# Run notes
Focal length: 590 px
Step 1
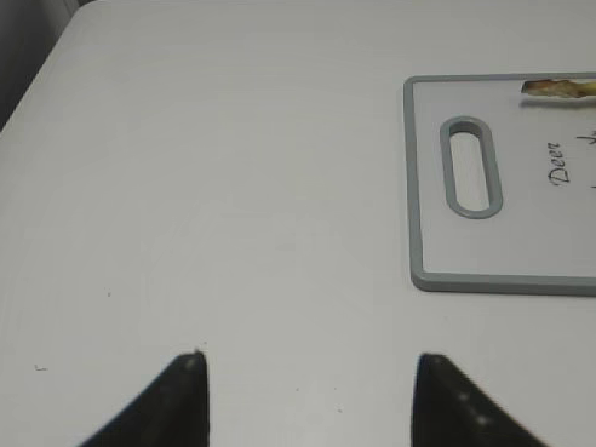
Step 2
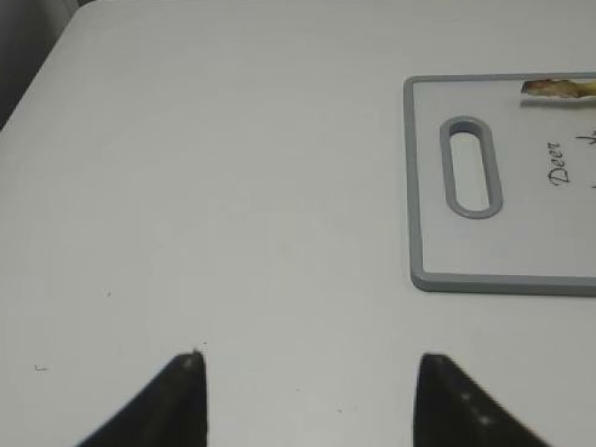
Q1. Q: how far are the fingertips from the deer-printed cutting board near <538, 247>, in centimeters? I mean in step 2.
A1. 32.9cm

